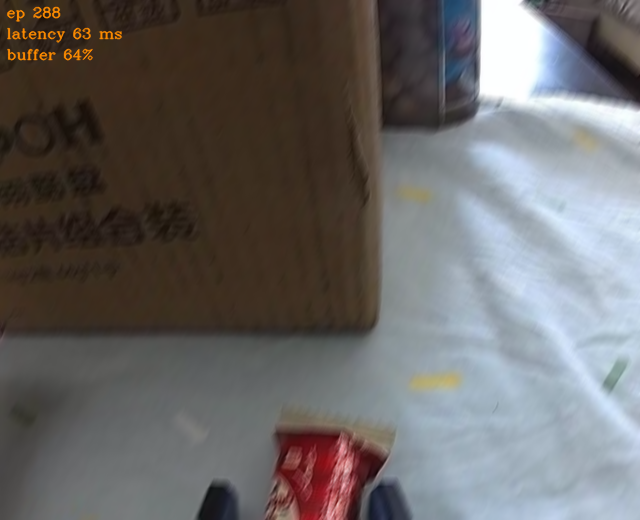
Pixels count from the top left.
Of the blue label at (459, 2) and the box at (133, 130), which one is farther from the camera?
Of the box at (133, 130) and the blue label at (459, 2), the more distant from the viewpoint is the blue label.

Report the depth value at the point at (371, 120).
The distance from the camera to the point at (371, 120) is 11.1 cm.

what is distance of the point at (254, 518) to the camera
Along the camera's viewing axis, the point at (254, 518) is 11.7 cm out.

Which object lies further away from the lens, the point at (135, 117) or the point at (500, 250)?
Of the point at (135, 117) and the point at (500, 250), the one with the larger depth is the point at (500, 250).

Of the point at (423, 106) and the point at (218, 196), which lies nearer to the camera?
In the comparison between the point at (423, 106) and the point at (218, 196), the closer to the camera is the point at (218, 196).

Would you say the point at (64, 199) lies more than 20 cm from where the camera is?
no

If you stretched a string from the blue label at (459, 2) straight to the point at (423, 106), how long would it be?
The real-world distance between the blue label at (459, 2) and the point at (423, 106) is approximately 6.1 cm.

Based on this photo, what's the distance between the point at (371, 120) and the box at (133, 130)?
A string stretched from the point at (371, 120) to the box at (133, 130) would measure 5.5 cm.

